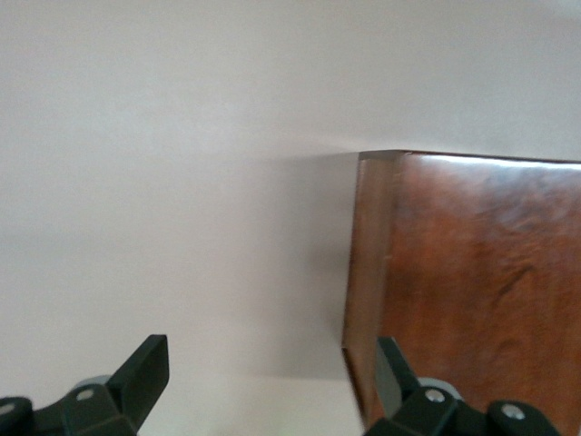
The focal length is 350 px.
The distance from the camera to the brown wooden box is 39 centimeters.
